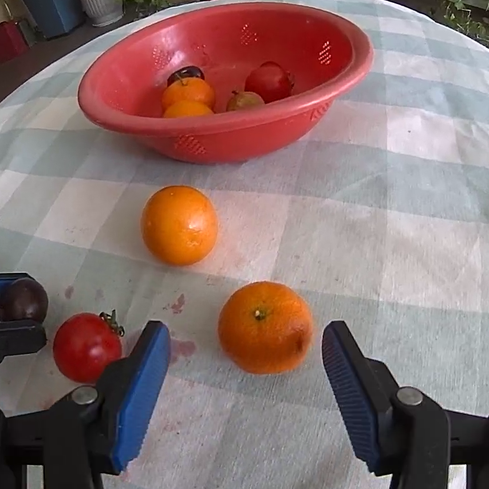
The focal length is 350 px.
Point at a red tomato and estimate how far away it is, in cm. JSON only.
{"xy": [87, 344], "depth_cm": 13.3}
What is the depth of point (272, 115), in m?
0.15
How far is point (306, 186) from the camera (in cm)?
19.8
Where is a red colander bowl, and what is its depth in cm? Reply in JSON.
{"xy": [326, 52], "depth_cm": 23.3}
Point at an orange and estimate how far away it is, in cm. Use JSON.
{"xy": [265, 321], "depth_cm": 12.7}
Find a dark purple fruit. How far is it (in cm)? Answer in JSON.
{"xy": [24, 298], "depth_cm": 14.3}
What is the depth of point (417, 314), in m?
0.15
